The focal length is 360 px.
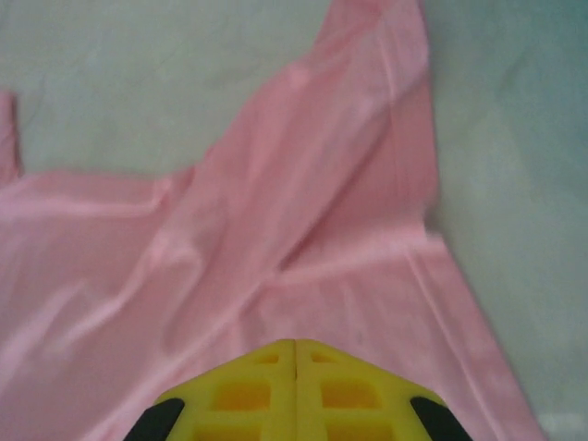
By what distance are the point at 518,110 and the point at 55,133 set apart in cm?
33.3

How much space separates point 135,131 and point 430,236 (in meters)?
0.22

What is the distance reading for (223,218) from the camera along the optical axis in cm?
25.2

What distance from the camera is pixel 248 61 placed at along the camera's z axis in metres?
0.24

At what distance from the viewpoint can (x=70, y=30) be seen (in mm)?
286

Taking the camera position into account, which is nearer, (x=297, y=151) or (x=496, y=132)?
(x=496, y=132)

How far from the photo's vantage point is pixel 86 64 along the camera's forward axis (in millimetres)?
282

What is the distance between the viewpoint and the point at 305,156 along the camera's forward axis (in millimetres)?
232

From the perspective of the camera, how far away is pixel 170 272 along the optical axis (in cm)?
26.7

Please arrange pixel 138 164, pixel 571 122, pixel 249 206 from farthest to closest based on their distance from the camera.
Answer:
1. pixel 138 164
2. pixel 249 206
3. pixel 571 122

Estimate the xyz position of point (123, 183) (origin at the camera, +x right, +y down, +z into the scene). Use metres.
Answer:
(-0.131, -0.028, 0.276)

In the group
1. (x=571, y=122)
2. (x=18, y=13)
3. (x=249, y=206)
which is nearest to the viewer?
(x=571, y=122)

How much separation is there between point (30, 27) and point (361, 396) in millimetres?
380

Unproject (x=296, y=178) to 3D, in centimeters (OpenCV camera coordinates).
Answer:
(0.1, -2.7, 23.4)

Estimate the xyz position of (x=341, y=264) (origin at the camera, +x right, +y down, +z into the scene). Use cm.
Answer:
(3.0, 2.8, 22.8)

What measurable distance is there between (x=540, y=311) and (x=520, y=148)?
0.291 ft

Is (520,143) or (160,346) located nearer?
(520,143)

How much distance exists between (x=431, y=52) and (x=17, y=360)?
41.3 cm

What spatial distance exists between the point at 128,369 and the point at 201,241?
0.12m

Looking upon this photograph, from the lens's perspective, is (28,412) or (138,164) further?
(28,412)

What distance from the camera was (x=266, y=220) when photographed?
242 mm

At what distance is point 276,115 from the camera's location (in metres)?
0.24

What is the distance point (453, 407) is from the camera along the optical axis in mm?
211
